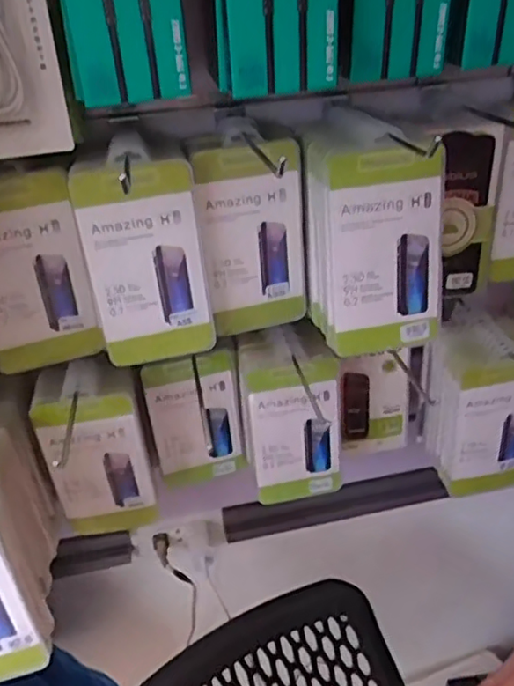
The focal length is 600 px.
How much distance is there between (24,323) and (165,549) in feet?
1.382

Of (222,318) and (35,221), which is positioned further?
(222,318)

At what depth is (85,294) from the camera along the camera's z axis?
1.645 ft

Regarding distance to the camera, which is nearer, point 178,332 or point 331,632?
point 178,332

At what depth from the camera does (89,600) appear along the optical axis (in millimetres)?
850

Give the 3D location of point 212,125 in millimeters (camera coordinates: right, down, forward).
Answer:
(-38, -185, 497)

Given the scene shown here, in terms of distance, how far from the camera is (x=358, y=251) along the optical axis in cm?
45.2

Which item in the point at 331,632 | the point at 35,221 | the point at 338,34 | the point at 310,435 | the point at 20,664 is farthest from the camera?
the point at 331,632

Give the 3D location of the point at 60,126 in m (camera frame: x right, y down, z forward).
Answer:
(-0.134, -0.148, 0.398)

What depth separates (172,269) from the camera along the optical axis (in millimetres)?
475

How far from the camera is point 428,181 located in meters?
0.435

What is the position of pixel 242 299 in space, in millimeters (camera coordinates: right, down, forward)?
(-13, -38, 519)

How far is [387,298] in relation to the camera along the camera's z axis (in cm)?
47.6

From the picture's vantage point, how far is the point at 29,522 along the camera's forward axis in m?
0.547

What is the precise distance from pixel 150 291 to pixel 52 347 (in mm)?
107

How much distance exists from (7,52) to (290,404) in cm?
37.7

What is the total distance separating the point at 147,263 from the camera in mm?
466

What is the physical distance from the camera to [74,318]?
1.673 feet

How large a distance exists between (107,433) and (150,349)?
101mm

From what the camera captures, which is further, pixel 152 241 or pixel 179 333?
pixel 179 333

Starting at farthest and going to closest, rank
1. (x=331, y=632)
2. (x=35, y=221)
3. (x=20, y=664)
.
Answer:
1. (x=331, y=632)
2. (x=20, y=664)
3. (x=35, y=221)

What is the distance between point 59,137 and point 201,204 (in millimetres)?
118

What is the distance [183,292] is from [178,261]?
28 mm
